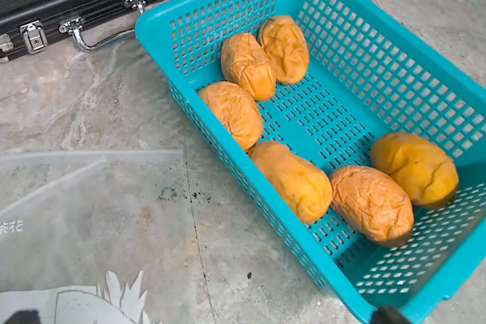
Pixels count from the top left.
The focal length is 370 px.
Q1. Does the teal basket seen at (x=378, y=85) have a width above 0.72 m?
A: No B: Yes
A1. A: No

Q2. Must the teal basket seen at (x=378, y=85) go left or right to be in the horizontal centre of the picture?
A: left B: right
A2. A: left

